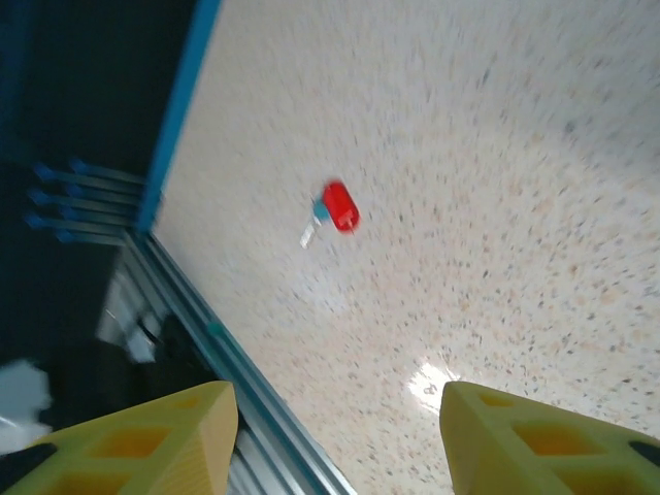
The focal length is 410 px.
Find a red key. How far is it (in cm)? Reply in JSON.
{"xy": [340, 205], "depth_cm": 32.5}
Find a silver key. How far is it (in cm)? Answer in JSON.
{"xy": [310, 231], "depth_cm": 35.3}
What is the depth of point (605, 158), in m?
0.205
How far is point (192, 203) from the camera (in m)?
0.508
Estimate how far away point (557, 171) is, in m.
0.220
